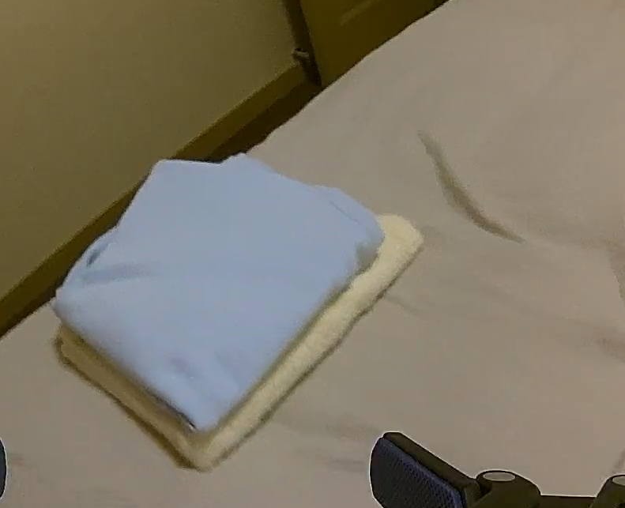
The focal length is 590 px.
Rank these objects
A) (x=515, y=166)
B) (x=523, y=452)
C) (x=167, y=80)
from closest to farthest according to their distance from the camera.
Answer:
(x=523, y=452)
(x=515, y=166)
(x=167, y=80)

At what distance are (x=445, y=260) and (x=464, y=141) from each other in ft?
0.587

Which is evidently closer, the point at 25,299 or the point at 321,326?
the point at 321,326

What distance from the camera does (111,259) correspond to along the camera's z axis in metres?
0.514

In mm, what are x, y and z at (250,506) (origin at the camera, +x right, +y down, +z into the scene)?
(-45, 202, 436)

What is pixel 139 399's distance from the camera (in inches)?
18.74

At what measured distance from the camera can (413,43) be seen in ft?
2.793

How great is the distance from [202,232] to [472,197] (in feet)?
0.959

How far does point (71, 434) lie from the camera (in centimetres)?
48.0

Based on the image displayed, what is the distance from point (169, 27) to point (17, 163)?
50.5cm

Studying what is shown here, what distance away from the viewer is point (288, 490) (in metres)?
0.444

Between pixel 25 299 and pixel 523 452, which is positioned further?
pixel 25 299

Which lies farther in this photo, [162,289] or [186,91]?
[186,91]

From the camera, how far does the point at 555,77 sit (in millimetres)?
740

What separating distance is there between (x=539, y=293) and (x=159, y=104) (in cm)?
116.4

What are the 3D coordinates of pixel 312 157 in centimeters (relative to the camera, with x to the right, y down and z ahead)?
(0.2, -11.8, 71.1)

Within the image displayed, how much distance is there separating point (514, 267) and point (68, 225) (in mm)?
1173

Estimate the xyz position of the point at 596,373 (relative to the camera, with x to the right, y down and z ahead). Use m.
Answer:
(0.256, 0.096, 0.467)

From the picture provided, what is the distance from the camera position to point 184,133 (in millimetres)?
1535

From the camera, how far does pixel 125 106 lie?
1367 mm

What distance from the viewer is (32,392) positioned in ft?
1.685

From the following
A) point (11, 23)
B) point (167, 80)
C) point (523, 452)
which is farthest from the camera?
point (167, 80)

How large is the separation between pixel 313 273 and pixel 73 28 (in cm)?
100.1
